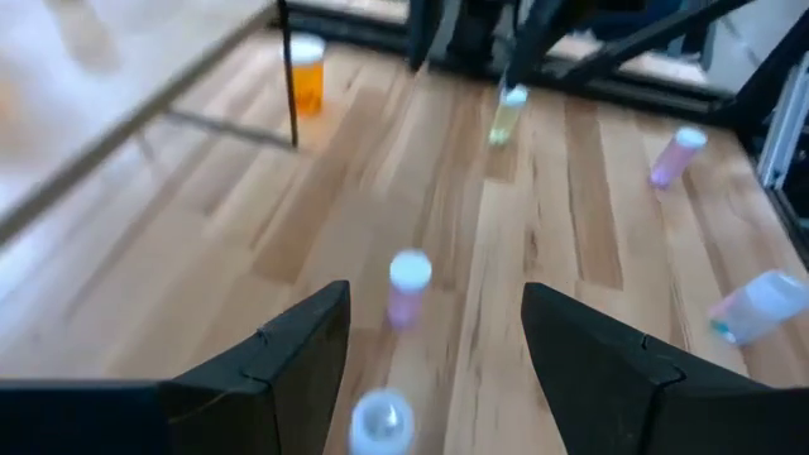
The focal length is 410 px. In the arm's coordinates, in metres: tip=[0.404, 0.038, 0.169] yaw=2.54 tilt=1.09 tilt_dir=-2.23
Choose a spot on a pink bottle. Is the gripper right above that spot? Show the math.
Pink bottle: pixel (689, 139)
Going straight down, the gripper lands at: (402, 435)
Error right in the picture ≈ 0.274 m
Error up in the picture ≈ 0.268 m
Picture right, in the arm's axes = (cos(yaw), sin(yaw)) = (cos(2.54), sin(2.54)) = (-0.824, 0.566)
Picture up, in the arm's axes = (-sin(yaw), cos(yaw)) = (-0.566, -0.824)
Move = error right · picture right + error up · picture up = 0.274 · (-0.824, 0.566) + 0.268 · (-0.566, -0.824) = (-0.377, -0.066) m
New position = tip + move = (0.404, 0.038) + (-0.377, -0.066) = (0.027, -0.028) m
Distance to move = √((-0.377)² + (-0.066)²) = 0.383 m
Lined up (within 0.02 m)? 0.383 ≥ 0.02, so no
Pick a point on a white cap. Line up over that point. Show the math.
White cap: pixel (411, 267)
Going straight down, the gripper lands at: (402, 435)
Error right in the picture ≈ 0.004 m
Error up in the picture ≈ 0.099 m
Picture right, in the arm's axes = (cos(yaw), sin(yaw)) = (cos(2.54), sin(2.54)) = (-0.824, 0.566)
Picture up, in the arm's axes = (-sin(yaw), cos(yaw)) = (-0.566, -0.824)
Move = error right · picture right + error up · picture up = 0.004 · (-0.824, 0.566) + 0.099 · (-0.566, -0.824) = (-0.059, -0.079) m
New position = tip + move = (0.404, 0.038) + (-0.059, -0.079) = (0.345, -0.041) m
Distance to move = √((-0.059)² + (-0.079)²) = 0.099 m
Lined up already (within 0.02 m)? 0.099 ≥ 0.02, so no
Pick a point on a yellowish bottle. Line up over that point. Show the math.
Yellowish bottle: pixel (510, 101)
Going straight down, the gripper lands at: (402, 435)
Error right in the picture ≈ 0.105 m
Error up in the picture ≈ 0.312 m
Picture right, in the arm's axes = (cos(yaw), sin(yaw)) = (cos(2.54), sin(2.54)) = (-0.824, 0.566)
Picture up, in the arm's axes = (-sin(yaw), cos(yaw)) = (-0.566, -0.824)
Move = error right · picture right + error up · picture up = 0.105 · (-0.824, 0.566) + 0.312 · (-0.566, -0.824) = (-0.263, -0.198) m
New position = tip + move = (0.404, 0.038) + (-0.263, -0.198) = (0.141, -0.160) m
Distance to move = √((-0.263)² + (-0.198)²) = 0.329 m
Lined up already (within 0.02 m)? 0.329 ≥ 0.02, so no
